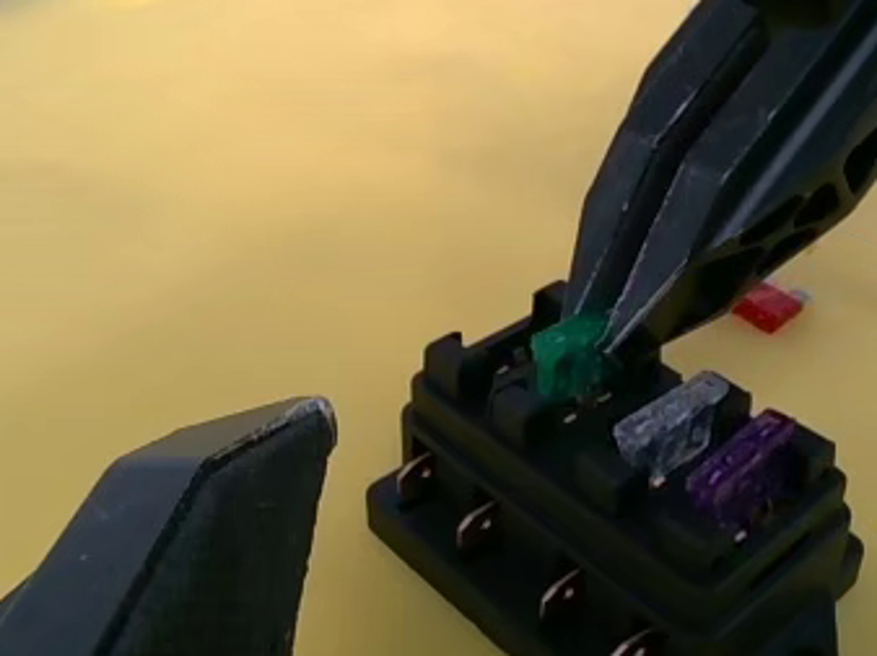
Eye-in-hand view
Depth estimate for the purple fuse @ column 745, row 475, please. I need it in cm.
13.9 cm
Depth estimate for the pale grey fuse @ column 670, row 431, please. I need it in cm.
14.1 cm
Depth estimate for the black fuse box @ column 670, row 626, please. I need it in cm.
13.6 cm
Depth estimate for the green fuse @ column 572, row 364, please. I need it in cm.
14.9 cm
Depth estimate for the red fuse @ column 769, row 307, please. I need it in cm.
22.1 cm
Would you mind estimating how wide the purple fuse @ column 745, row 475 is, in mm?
11 mm
